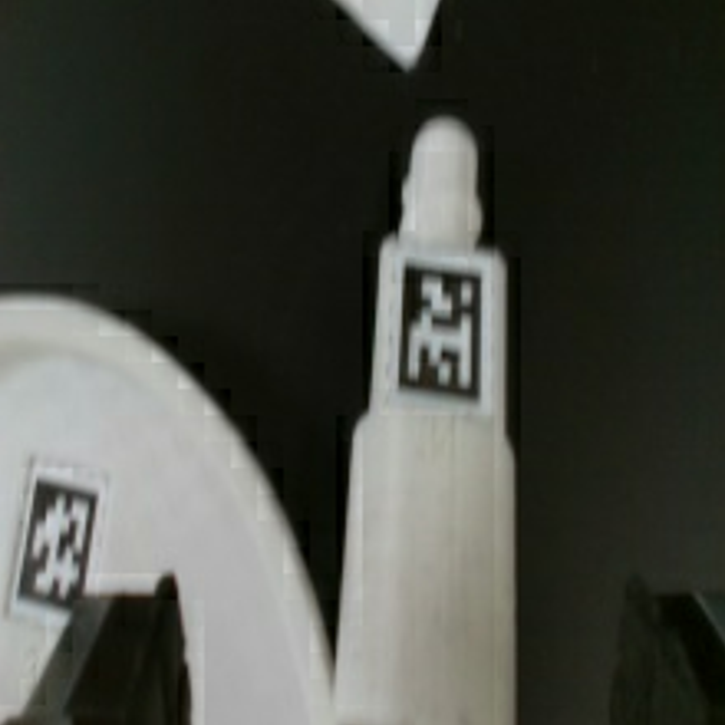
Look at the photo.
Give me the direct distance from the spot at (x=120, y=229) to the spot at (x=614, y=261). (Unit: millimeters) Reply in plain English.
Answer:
The straight-line distance between the spot at (x=120, y=229) and the spot at (x=614, y=261) is 155mm.
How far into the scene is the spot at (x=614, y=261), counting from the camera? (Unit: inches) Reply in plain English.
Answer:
The distance from the camera to the spot at (x=614, y=261) is 6.3in.
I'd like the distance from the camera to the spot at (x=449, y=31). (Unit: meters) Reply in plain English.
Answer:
The spot at (x=449, y=31) appears at a camera distance of 0.170m.
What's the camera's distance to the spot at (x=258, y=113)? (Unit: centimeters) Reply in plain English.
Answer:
Seen from the camera, the spot at (x=258, y=113) lies at a depth of 16.9cm.
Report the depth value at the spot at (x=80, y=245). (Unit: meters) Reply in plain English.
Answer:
The spot at (x=80, y=245) lies at roughly 0.167m from the camera.
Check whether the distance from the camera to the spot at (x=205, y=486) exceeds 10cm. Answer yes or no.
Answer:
yes
